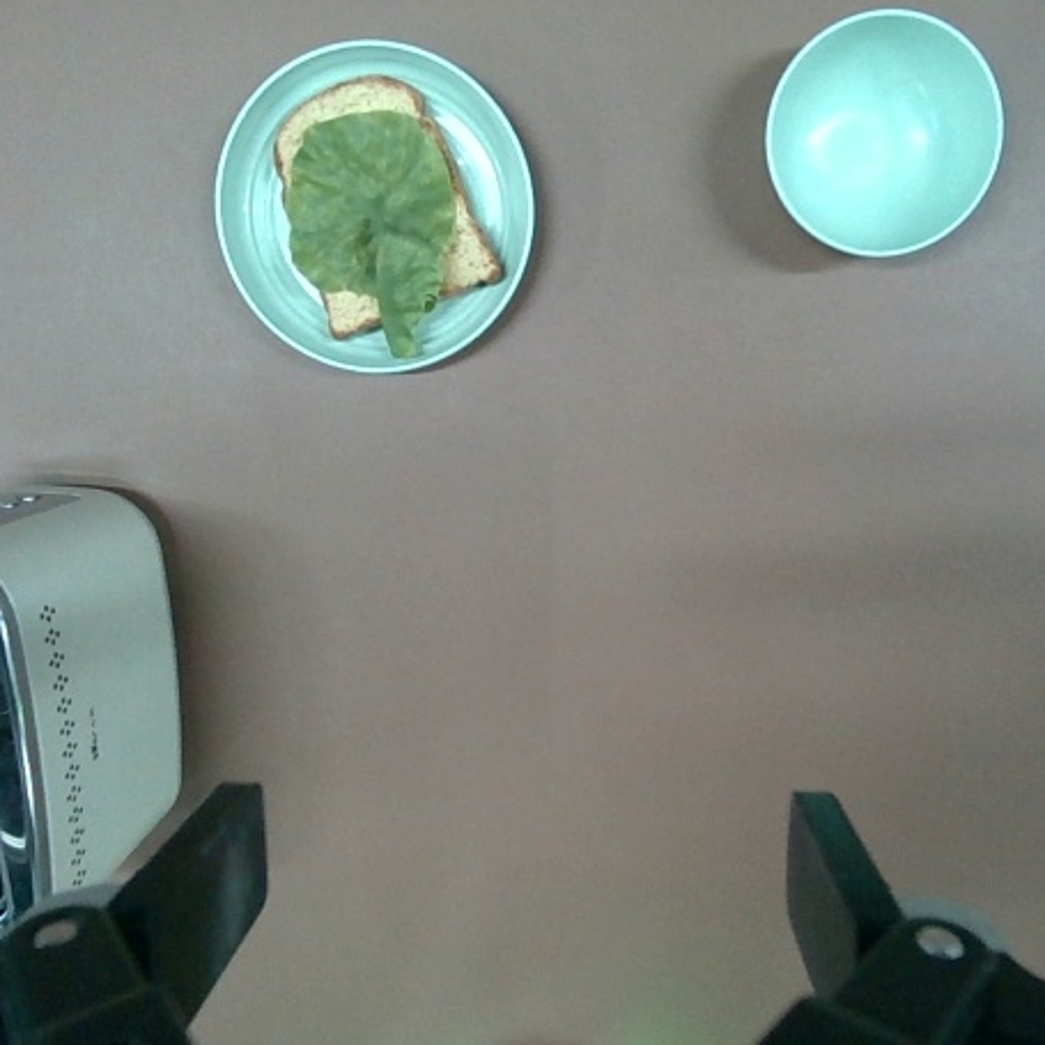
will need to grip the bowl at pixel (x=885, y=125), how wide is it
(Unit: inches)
5.3 in.
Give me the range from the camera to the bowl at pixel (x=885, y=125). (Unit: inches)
21.5 in.
